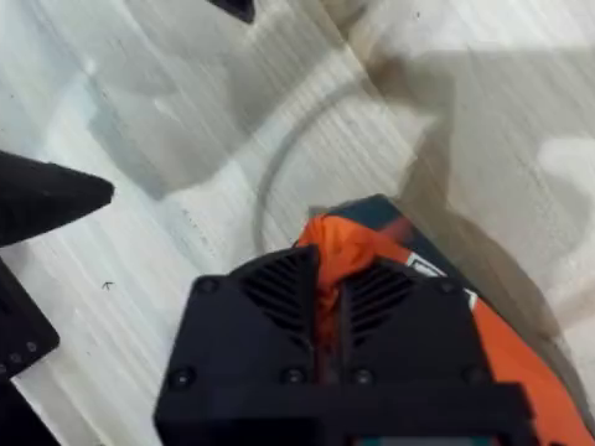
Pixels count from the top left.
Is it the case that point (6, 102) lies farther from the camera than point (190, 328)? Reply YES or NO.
YES
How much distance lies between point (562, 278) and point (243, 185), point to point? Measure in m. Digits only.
0.182
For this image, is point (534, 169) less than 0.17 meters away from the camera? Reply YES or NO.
NO
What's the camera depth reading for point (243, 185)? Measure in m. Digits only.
0.269
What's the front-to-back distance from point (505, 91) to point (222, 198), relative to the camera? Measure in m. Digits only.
0.061
